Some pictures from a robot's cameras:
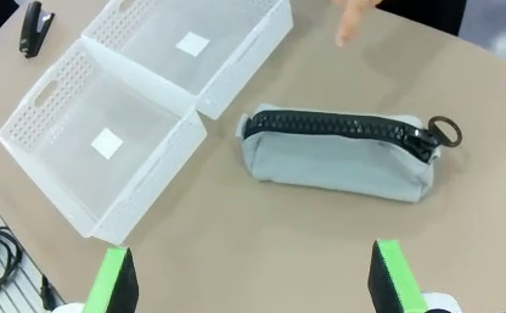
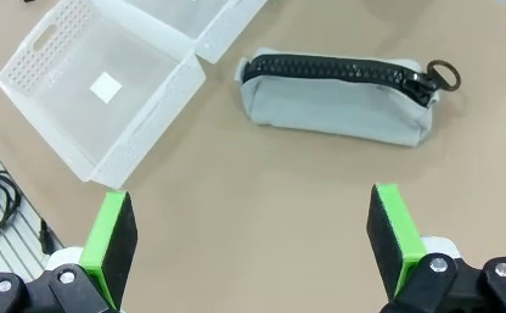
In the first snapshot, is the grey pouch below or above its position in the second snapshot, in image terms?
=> Below.
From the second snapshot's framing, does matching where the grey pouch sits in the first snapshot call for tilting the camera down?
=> No.
